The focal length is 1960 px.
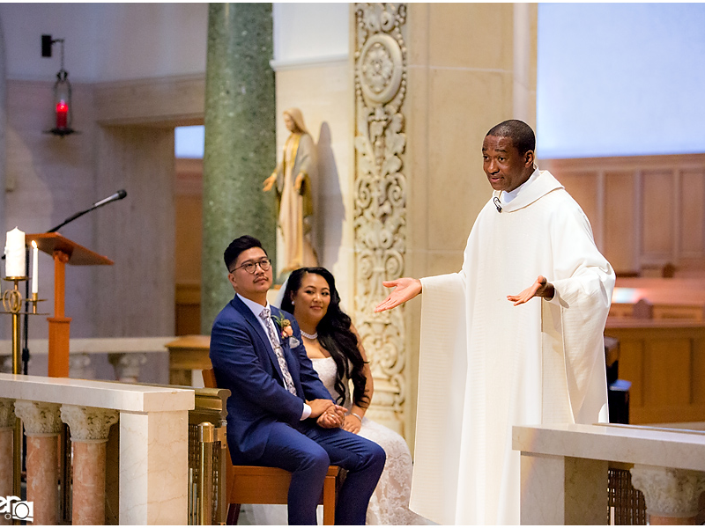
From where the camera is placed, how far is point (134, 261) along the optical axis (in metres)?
19.8

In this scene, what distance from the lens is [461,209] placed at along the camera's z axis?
42.8 ft

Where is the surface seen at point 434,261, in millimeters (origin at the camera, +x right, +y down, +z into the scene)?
(547, -15, 13024)

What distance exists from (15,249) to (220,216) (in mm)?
7097

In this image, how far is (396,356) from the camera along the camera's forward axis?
1306 centimetres

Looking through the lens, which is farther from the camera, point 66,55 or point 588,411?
point 66,55

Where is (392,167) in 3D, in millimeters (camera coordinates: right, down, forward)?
(267, -643, 13079)

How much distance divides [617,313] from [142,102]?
6773mm

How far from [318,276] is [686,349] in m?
8.68

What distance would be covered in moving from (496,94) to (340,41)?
1.68 metres

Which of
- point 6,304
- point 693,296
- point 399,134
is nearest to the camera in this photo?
point 6,304

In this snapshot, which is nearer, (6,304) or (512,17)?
(6,304)

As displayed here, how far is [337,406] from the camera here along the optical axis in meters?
8.72

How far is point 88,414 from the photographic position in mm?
7096

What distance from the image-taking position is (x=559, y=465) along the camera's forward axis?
217 inches

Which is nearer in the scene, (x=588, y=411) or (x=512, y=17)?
(x=588, y=411)

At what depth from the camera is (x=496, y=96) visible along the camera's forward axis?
13.1 metres

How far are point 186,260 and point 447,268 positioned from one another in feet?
46.9

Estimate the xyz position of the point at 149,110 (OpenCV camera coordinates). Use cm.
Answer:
(-197, -149, 1904)

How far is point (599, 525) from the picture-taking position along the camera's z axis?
5.44 m

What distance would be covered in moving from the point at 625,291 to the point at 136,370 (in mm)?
10734

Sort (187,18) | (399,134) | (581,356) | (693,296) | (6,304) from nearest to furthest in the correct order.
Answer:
1. (581,356)
2. (6,304)
3. (399,134)
4. (187,18)
5. (693,296)

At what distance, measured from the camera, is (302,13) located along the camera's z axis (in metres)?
14.7
